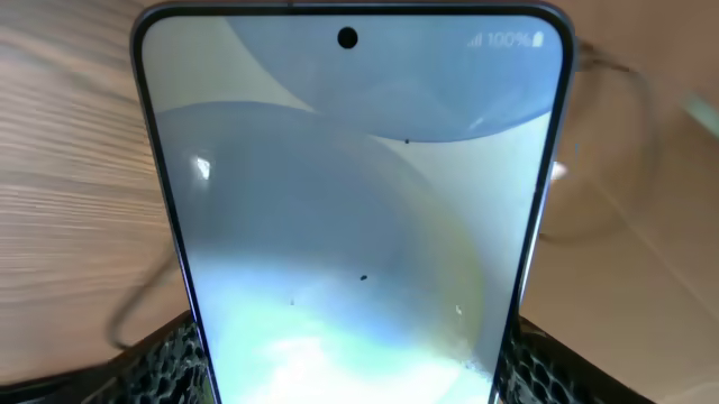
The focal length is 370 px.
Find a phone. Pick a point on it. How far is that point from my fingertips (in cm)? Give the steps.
Where the fingertips would meet: pixel (357, 331), depth ≈ 9.5 cm
Phone: pixel (353, 121), depth ≈ 6.5 cm
Forward = object depth - fingertip depth = 6.5 - 9.5 = -3.0 cm
Right of the fingertips ≈ 0.0 cm
Down from the fingertips ≈ -4.8 cm
Distance = √(forward² + right² + down²) = √((-3.0)² + 0.0² + (-4.8)²) = 5.7 cm
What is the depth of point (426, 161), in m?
0.068
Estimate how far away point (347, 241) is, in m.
0.075
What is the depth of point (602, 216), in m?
0.778
